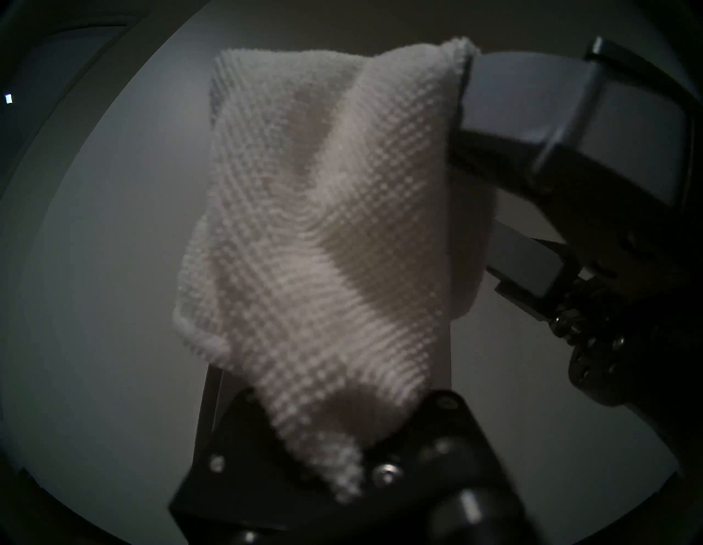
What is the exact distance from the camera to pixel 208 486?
0.050 metres

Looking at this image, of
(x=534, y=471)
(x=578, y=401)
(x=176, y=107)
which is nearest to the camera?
(x=176, y=107)

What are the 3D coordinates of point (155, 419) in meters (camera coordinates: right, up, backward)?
(-0.221, -0.165, -0.262)

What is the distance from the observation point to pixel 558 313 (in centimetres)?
13.0

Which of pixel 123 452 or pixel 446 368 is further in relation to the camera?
pixel 446 368

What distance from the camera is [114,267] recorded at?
0.291m

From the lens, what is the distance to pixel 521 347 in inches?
21.34

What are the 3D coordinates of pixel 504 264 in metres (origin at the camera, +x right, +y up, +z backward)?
(0.085, 0.005, -0.143)

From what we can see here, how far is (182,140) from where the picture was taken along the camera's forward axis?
0.378m

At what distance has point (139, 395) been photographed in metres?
0.263

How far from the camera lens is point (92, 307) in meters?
0.267

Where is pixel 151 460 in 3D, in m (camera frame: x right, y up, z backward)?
(-0.224, -0.210, -0.245)

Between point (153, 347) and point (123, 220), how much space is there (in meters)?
0.172

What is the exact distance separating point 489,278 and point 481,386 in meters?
0.227

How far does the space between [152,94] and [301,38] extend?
1.318 feet

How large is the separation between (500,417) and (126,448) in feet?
1.915

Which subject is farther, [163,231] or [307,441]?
[163,231]

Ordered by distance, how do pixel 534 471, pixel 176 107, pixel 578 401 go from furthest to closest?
pixel 578 401 → pixel 534 471 → pixel 176 107

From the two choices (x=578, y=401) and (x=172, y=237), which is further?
(x=578, y=401)

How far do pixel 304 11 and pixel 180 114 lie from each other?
56.7 cm

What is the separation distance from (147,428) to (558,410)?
774mm

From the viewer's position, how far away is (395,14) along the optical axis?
841mm

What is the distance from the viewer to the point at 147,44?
417 mm
